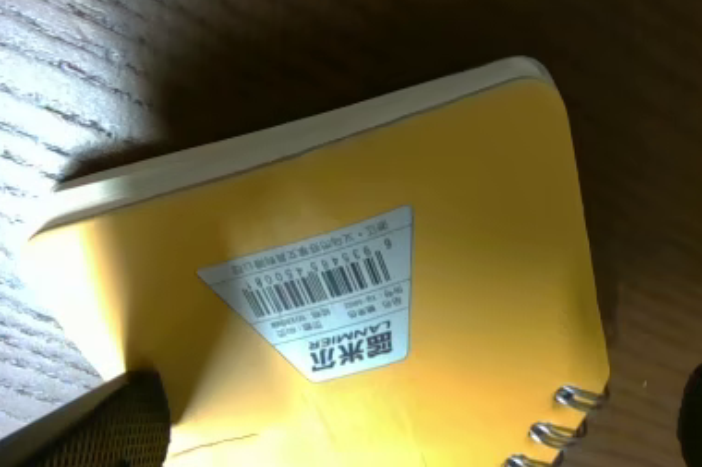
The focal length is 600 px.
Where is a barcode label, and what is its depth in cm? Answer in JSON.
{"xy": [305, 288], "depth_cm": 8.6}
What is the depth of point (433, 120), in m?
0.078
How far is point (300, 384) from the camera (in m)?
0.093
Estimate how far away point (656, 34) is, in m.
0.093
